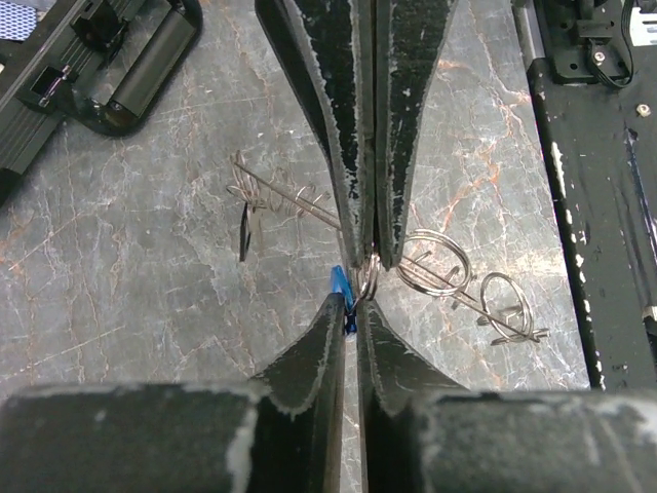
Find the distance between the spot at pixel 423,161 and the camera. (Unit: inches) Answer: 13.2 inches
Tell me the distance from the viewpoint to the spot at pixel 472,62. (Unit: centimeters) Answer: 35.7 centimeters
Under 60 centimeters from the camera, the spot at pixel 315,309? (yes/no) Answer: Yes
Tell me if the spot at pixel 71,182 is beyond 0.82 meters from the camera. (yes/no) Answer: No
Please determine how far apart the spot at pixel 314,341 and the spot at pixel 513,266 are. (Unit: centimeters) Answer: 24.8 centimeters
